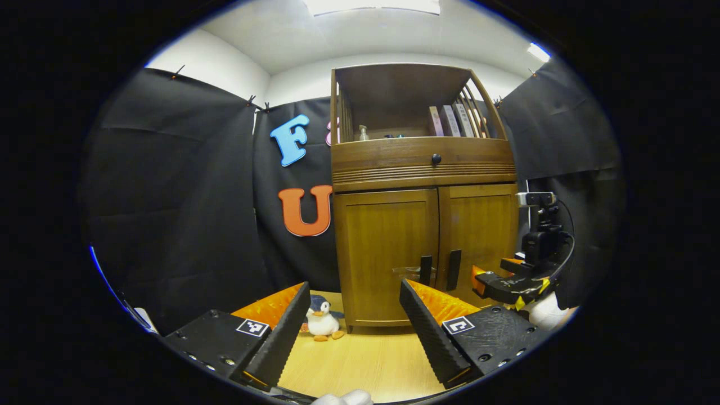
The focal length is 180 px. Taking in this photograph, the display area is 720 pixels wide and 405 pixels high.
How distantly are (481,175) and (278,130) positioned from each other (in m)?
1.04

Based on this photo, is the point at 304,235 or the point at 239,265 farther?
the point at 304,235

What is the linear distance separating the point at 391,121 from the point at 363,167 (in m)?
0.51

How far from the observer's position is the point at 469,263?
41.8cm

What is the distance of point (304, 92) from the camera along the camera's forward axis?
3.819 ft

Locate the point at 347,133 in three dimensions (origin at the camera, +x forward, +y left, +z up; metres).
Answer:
(0.639, 0.042, 0.309)

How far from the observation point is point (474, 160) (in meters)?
0.41

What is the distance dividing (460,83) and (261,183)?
1.15 meters

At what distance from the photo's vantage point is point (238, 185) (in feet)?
2.45

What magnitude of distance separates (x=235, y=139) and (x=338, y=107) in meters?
0.58

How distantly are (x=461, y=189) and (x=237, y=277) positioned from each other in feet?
3.23

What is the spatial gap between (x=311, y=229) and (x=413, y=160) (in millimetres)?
680

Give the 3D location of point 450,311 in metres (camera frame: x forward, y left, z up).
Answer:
(0.084, -0.059, -0.078)

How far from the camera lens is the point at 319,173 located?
916 mm

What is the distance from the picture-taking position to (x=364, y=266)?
457 millimetres

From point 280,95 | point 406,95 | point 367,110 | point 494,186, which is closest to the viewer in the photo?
point 494,186

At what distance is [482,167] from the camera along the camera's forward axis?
15.94 inches

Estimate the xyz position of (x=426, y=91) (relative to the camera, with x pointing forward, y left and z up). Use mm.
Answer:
(610, -300, 564)

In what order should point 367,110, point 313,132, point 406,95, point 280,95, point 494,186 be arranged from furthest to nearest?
point 280,95 → point 313,132 → point 367,110 → point 406,95 → point 494,186

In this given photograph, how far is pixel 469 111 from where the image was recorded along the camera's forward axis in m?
0.58

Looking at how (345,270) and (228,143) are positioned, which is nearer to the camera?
(345,270)

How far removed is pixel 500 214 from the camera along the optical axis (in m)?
0.40

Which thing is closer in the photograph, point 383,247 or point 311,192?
point 383,247
